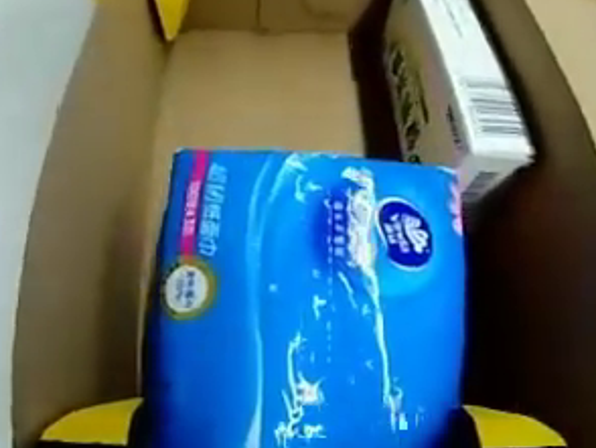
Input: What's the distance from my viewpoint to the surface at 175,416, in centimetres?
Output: 10.1 centimetres
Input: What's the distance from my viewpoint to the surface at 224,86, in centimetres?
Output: 21.4 centimetres
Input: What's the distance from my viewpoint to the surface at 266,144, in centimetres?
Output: 20.2 centimetres
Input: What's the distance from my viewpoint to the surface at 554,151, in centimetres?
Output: 12.9 centimetres
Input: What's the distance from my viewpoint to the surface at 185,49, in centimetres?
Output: 22.2 centimetres
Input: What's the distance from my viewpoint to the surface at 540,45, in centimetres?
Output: 13.2 centimetres
